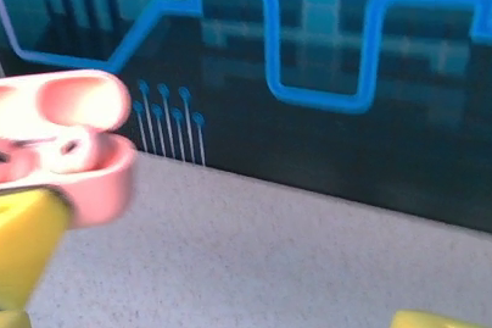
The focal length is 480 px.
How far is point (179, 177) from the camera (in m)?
0.74
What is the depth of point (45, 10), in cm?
73.6
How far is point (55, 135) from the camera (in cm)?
15.9
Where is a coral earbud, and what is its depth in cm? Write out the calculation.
Pixel: (77, 151)
Edge pixels: (73, 126), (73, 172)
Apparent size = 172 - 126 = 46 px
Real size ≈ 1.5 cm
Depth = focal length × real size / apparent size = 480 × 1.5 / 46 = 15.7 cm
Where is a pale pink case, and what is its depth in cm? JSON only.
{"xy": [26, 106], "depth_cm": 15.9}
